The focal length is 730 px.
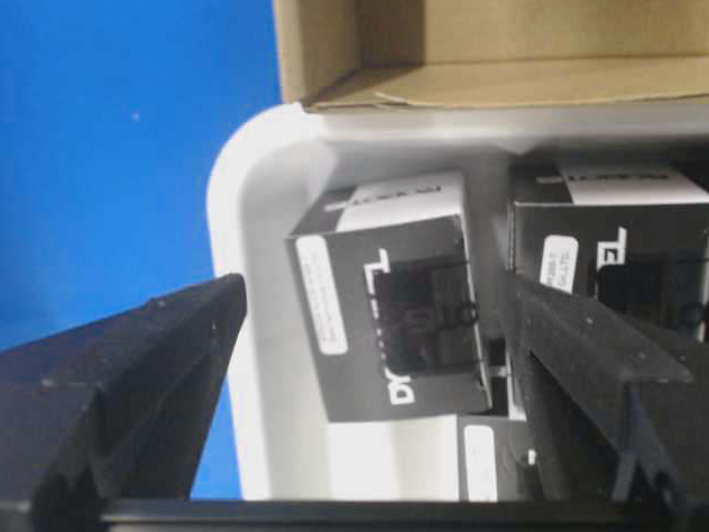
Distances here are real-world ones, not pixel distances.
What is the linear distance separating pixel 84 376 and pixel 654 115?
15.2cm

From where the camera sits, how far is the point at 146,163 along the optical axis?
25.6cm

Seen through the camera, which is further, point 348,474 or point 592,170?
point 348,474

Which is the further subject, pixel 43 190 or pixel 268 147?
pixel 43 190

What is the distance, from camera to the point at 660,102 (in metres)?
0.17

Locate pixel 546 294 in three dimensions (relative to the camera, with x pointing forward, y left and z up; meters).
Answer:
(0.134, -0.035, -0.005)

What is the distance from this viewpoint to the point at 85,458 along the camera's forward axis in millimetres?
86

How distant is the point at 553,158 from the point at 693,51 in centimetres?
5.6

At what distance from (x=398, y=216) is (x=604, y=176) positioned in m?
0.06

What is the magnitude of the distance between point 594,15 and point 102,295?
7.75 inches

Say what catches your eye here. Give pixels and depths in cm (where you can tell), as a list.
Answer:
- black box (394, 312): 20.0 cm
- white tray (248, 335)

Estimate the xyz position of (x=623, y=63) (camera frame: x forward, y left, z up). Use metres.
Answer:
(0.220, -0.080, 0.061)

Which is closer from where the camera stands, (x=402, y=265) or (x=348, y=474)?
(x=402, y=265)

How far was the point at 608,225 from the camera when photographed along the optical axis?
18.4cm

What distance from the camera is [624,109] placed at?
184mm

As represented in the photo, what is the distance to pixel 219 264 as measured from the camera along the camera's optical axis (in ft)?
0.73

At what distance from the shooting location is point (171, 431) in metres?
0.12

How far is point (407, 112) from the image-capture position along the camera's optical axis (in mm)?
189
